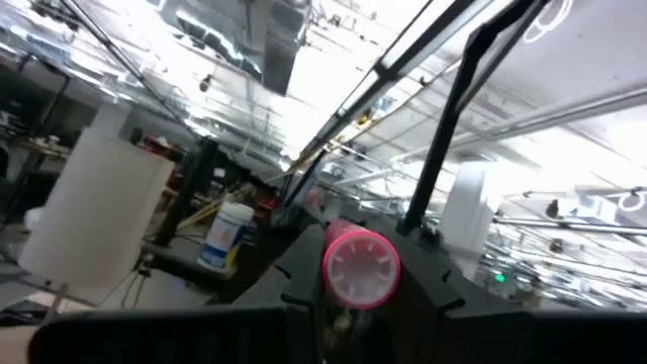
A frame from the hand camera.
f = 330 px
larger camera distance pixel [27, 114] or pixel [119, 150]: pixel [27, 114]
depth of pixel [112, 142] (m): 0.51
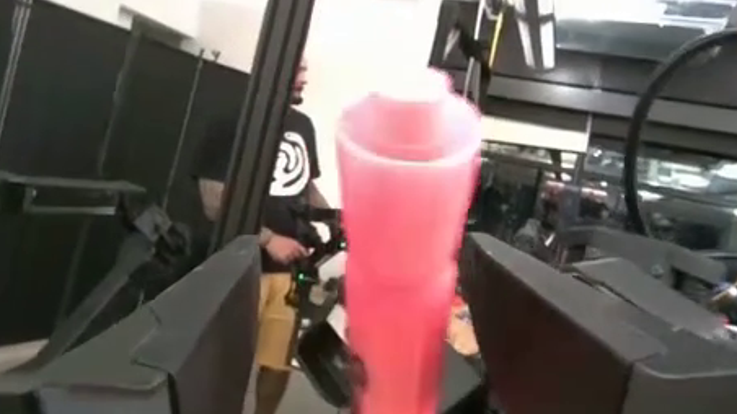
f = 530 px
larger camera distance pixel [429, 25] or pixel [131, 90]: pixel [429, 25]
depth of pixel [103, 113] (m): 2.56
